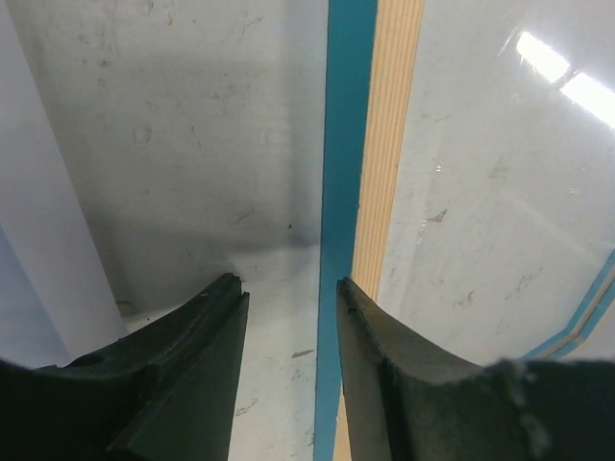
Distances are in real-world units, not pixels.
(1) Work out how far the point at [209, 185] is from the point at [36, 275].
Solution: Approximately 5.2 cm.
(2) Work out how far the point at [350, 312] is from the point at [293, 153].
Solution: Approximately 5.5 cm.
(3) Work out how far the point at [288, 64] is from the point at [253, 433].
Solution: Approximately 18.8 cm.
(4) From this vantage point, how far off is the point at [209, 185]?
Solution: Approximately 12.4 cm.
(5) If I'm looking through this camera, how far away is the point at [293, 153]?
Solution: Approximately 13.3 cm.
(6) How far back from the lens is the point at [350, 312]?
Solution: Approximately 10.6 cm.
